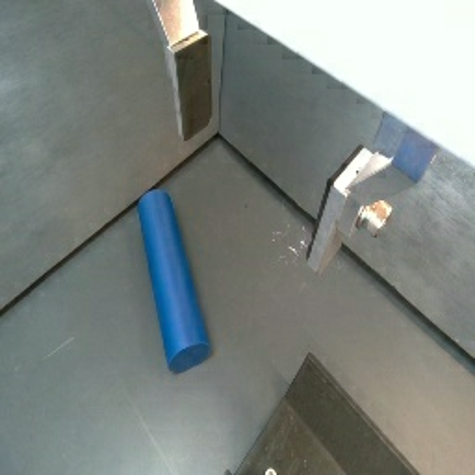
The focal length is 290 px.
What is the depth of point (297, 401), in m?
0.26
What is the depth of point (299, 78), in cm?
36.4
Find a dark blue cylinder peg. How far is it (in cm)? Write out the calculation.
Position in the image: (171, 281)
Opposite edges: (153, 284), (189, 276)
Size in the image = √((189 − 153)² + (284 − 276)²) = 37 px
True size ≈ 3.5 cm
Distance = focal length × true size ÷ size in the image = 290 × 3.5 ÷ 37 = 27.4 cm
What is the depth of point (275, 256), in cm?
33.9
